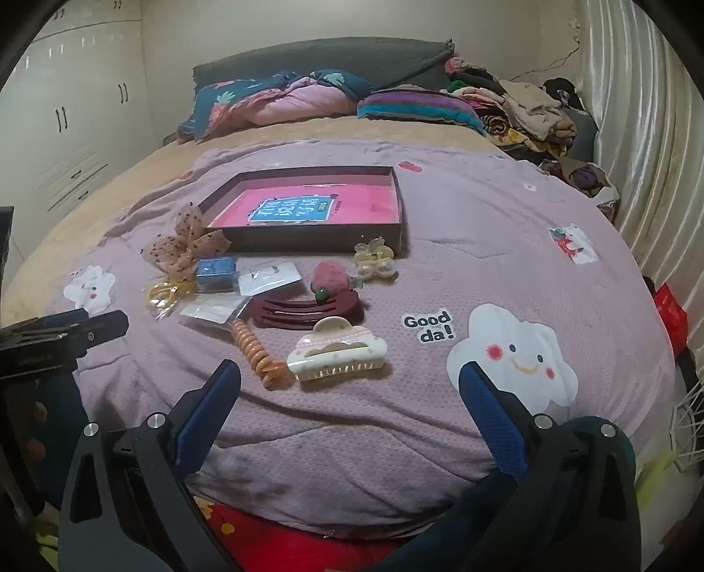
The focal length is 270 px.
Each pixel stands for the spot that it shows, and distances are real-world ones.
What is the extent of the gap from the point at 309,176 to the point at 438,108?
991 millimetres

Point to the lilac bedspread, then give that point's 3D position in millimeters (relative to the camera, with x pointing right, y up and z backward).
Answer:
(462, 211), at (174, 119, -380)

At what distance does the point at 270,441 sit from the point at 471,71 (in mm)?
2272

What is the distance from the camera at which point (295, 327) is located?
24.4 centimetres

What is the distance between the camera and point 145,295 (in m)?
0.276

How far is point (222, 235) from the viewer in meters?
0.296

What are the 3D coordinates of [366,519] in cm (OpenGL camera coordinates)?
(1.5, -21.0, -17.8)

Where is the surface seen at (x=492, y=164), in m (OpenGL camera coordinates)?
(0.372, 0.325, -0.581)

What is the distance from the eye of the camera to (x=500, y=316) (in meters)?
0.240

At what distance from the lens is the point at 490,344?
0.220 metres

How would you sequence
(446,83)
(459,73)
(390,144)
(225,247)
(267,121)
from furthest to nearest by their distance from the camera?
(446,83) > (459,73) > (267,121) > (390,144) > (225,247)

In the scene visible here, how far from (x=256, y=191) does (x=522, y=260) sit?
0.472m

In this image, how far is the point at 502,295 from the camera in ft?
0.850

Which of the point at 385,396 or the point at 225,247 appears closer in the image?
the point at 385,396

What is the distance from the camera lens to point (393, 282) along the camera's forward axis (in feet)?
0.922

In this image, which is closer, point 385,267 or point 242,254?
point 385,267

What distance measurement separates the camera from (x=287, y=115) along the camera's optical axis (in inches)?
46.18
